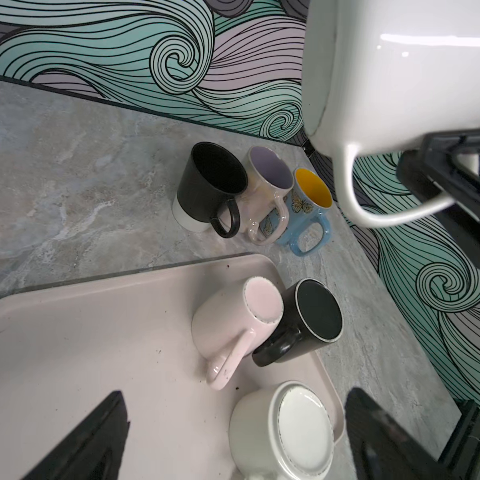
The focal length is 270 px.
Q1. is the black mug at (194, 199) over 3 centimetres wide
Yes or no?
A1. yes

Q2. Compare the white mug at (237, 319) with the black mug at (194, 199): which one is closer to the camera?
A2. Looks like the white mug.

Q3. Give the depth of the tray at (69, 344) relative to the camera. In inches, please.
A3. I'd say 10.5 inches.

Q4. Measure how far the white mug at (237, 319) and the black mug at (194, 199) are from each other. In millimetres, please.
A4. 171 millimetres or so.

